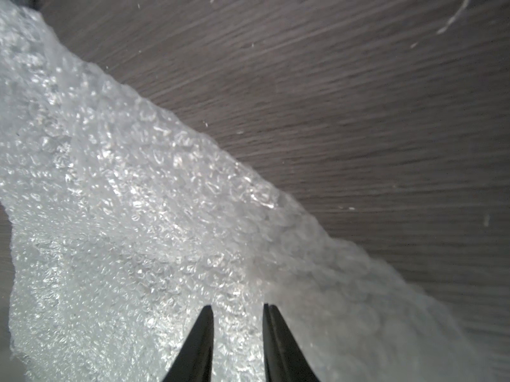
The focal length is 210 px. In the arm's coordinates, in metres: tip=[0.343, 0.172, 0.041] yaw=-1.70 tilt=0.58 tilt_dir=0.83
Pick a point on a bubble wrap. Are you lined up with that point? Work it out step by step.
Bubble wrap: pixel (104, 296)
Where the gripper would land: (273, 280)
Offset right in the image: about -0.146 m
Offset up in the image: about -0.046 m
Image right, in the arm's axes = (cos(yaw), sin(yaw)) = (cos(-1.70), sin(-1.70)) = (-0.129, -0.992)
Image up, in the arm's axes = (-sin(yaw), cos(yaw)) = (0.992, -0.129)
Move = offset right * image right + offset up * image up = -0.146 * (-0.129, -0.992) + (-0.046) * (0.992, -0.129) = (-0.027, 0.151) m
Goal = tip + move = (0.343, 0.172) + (-0.027, 0.151) = (0.316, 0.323) m
Distance to move = sqrt((-0.027)^2 + 0.151^2) = 0.153 m
Lined up (within 0.02 m)? 0.153 >= 0.02, so no
